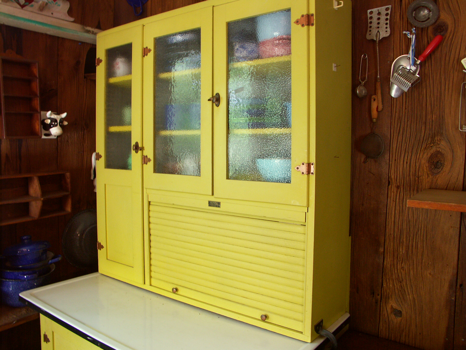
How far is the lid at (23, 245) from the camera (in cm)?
157.8
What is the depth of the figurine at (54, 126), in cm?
172.0
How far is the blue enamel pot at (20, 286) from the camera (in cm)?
158.4
